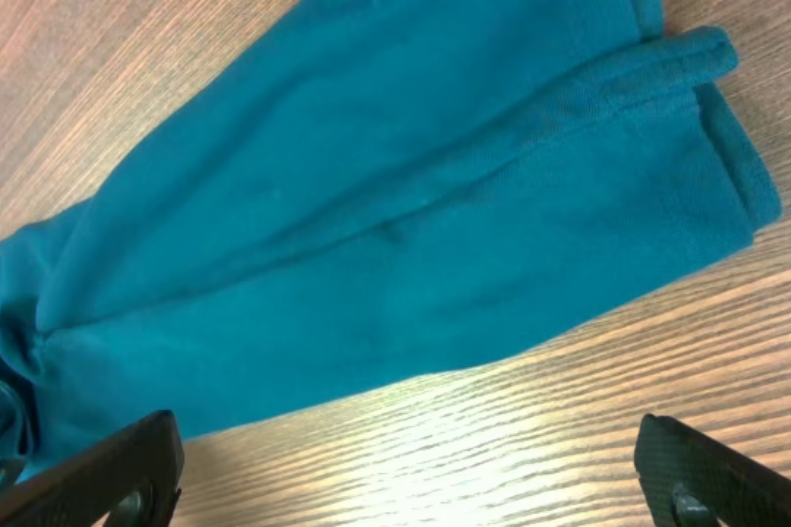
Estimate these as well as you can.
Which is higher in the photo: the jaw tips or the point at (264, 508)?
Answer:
the jaw tips
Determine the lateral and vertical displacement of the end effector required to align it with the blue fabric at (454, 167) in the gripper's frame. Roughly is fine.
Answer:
0.02 m right, 0.02 m up
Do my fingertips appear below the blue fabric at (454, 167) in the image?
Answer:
yes
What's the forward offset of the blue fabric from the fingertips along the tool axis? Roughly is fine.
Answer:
~0.15 m
